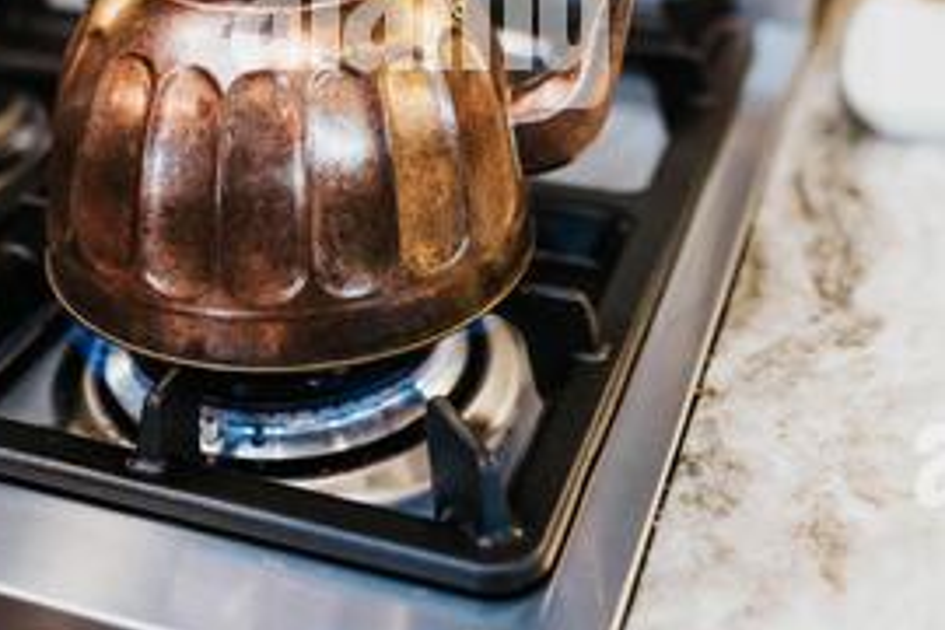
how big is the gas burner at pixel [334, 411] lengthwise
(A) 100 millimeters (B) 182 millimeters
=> B
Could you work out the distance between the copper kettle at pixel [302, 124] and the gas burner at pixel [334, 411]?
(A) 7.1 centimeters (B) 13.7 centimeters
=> B
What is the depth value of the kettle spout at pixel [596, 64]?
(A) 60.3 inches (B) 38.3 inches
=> B
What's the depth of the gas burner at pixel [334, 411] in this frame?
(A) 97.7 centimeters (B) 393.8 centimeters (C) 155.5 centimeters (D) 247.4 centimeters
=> A
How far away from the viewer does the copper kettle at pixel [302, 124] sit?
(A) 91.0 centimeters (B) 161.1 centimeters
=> A
